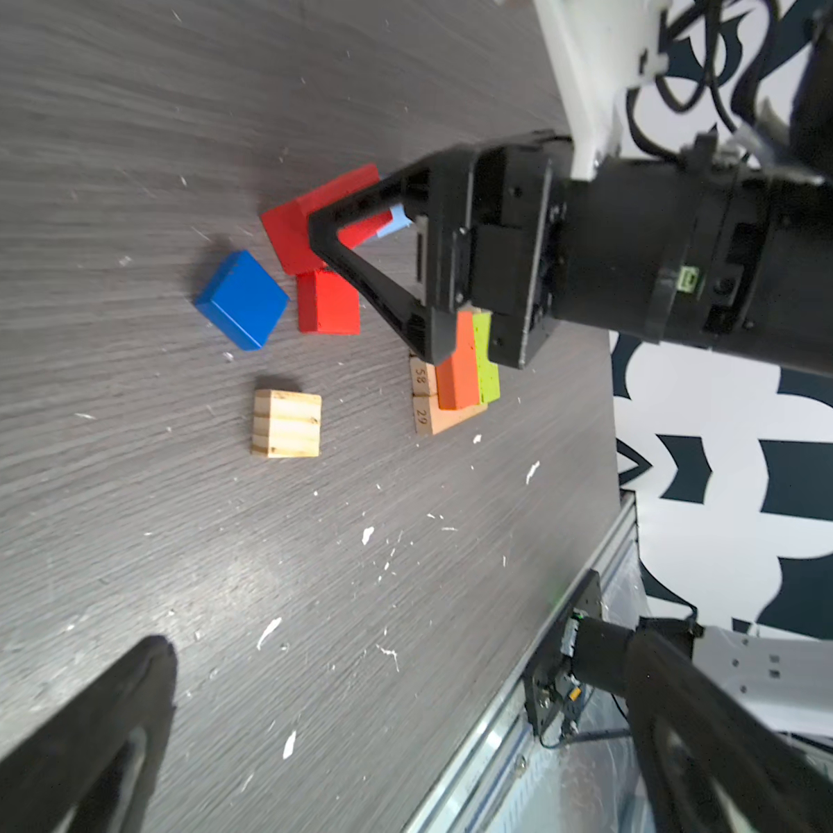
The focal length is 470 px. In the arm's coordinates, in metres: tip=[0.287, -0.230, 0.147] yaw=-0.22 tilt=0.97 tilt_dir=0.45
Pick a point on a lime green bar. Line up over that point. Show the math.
Lime green bar: at (491, 394)
Going straight down, the gripper lands at: (133, 555)
Gap right in the image ~ 0.230 m
Gap up in the image ~ 0.070 m
Image right, in the arm's axes = (cos(yaw), sin(yaw)) = (cos(-0.22), sin(-0.22)) = (0.976, -0.218)
Image up, in the arm's axes = (-sin(yaw), cos(yaw)) = (0.218, 0.976)
Move = gap right * image right + gap up * image up = 0.230 * (0.976, -0.218) + 0.070 * (0.218, 0.976) = (0.240, 0.018) m
New position = tip + move = (0.287, -0.230) + (0.240, 0.018) = (0.527, -0.212) m
Distance to move = sqrt(0.240**2 + 0.018**2) = 0.241 m
Lined up before moving (within 0.02 m)? 0.241 >= 0.02, so no
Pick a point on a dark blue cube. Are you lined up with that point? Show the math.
Dark blue cube: at (241, 299)
Going straight down, the gripper lands at: (133, 555)
Gap right in the image ~ 0.034 m
Gap up in the image ~ 0.098 m
Image right, in the arm's axes = (cos(yaw), sin(yaw)) = (cos(-0.22), sin(-0.22)) = (0.976, -0.218)
Image up, in the arm's axes = (-sin(yaw), cos(yaw)) = (0.218, 0.976)
Move = gap right * image right + gap up * image up = 0.034 * (0.976, -0.218) + 0.098 * (0.218, 0.976) = (0.055, 0.088) m
New position = tip + move = (0.287, -0.230) + (0.055, 0.088) = (0.342, -0.142) m
Distance to move = sqrt(0.055**2 + 0.088**2) = 0.104 m
Lined up (within 0.02 m)? 0.104 >= 0.02, so no
